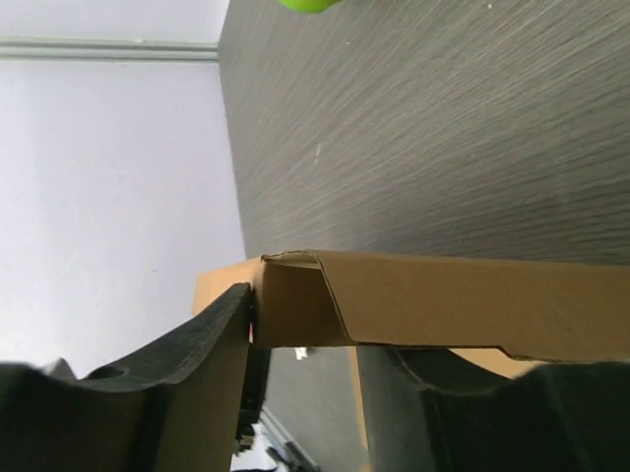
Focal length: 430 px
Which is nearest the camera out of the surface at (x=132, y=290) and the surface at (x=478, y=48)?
Looks like the surface at (x=478, y=48).

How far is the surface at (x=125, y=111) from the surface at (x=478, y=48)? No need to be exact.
approx 77 cm

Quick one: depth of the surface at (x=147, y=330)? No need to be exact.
It's roughly 80 cm from the lens.

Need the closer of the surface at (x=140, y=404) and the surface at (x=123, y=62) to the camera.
The surface at (x=140, y=404) is closer to the camera.

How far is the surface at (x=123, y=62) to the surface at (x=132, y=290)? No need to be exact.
44 cm or so.

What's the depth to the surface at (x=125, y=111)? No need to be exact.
Its depth is about 82 cm.

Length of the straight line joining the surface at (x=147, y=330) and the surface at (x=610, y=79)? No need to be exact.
roughly 81 cm

